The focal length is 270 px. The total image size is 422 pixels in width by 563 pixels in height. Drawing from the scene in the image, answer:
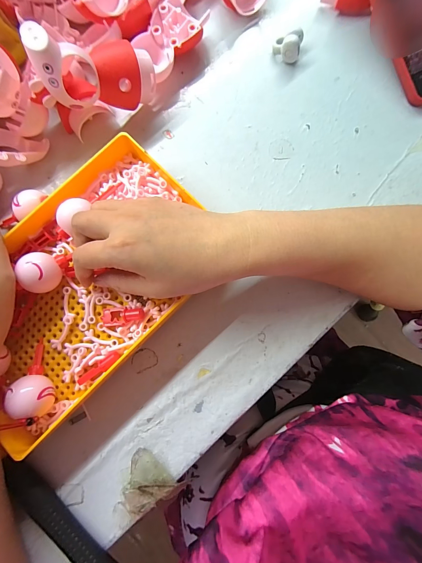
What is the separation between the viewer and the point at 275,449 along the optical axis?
0.26 m

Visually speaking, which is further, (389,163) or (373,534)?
(389,163)

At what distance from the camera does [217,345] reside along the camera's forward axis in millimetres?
256

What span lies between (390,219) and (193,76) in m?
0.25

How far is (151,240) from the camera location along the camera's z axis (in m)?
0.18

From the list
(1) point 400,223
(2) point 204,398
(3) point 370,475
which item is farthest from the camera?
(2) point 204,398

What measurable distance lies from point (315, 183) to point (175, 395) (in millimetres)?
249

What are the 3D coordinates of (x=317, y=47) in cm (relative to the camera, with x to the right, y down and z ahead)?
(11.6, -25.5, 29.5)

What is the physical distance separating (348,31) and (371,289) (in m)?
0.29

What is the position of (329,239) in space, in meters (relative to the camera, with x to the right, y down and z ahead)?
(0.085, -0.030, 0.195)

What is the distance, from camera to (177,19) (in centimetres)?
27.5

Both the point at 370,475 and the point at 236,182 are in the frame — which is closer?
the point at 370,475

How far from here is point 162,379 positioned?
0.25 metres

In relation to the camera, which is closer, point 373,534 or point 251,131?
point 373,534

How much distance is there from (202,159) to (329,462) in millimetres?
290

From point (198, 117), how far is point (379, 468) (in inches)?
13.34

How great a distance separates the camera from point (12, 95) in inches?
9.05

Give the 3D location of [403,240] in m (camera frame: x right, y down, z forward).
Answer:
(0.142, -0.030, 0.200)

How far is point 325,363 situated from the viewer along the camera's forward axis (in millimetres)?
391

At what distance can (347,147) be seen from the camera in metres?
0.28

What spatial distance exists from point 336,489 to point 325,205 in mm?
240

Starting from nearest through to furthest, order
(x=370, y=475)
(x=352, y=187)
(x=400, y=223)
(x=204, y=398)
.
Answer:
(x=370, y=475), (x=400, y=223), (x=204, y=398), (x=352, y=187)

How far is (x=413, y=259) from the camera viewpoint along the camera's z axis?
0.20 m
